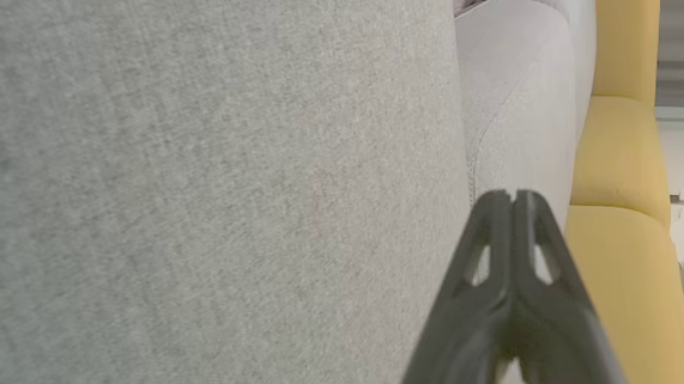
The distance between the lens and pixel (x=665, y=138) is 283.1 cm.
Pixel (x=368, y=103) and pixel (x=64, y=207) sit about 13.3 cm from each other.
The Euclidean distance from pixel (x=314, y=367) to pixel (x=221, y=110) measures 9.9 cm.
The front-to-back separation from pixel (x=221, y=110) back to pixel (x=368, y=103) is 7.5 cm.
The range offset of pixel (x=314, y=367) beyond pixel (x=64, y=207) is 8.2 cm.
